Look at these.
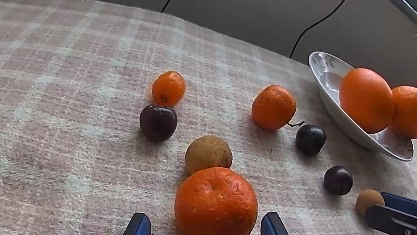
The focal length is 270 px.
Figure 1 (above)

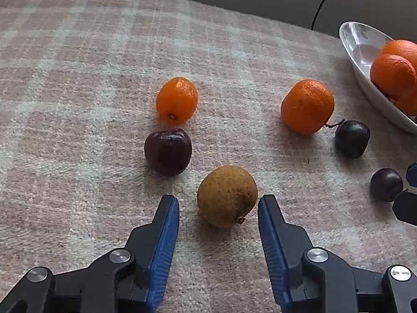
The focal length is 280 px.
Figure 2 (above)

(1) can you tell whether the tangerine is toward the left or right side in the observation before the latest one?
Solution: right
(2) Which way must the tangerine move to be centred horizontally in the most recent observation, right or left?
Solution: left
